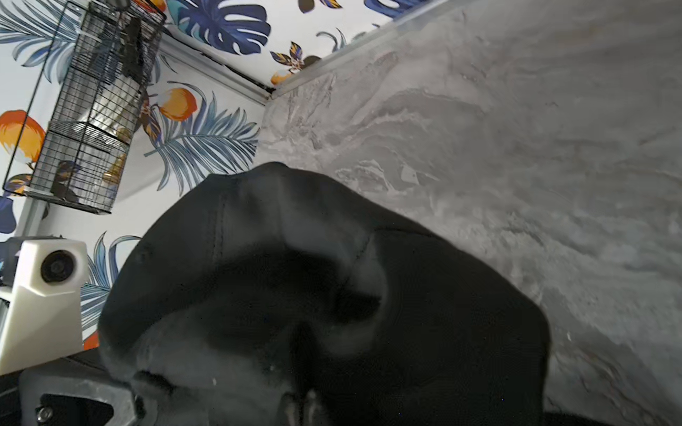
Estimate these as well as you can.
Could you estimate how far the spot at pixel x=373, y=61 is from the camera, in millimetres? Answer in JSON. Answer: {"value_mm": 604}
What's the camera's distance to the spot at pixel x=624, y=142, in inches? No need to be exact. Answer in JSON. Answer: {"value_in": 13}
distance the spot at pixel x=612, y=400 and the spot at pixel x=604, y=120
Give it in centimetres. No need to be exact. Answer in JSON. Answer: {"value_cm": 22}
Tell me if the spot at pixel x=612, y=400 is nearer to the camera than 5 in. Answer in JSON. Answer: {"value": false}
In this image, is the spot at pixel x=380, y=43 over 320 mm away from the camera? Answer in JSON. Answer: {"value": true}
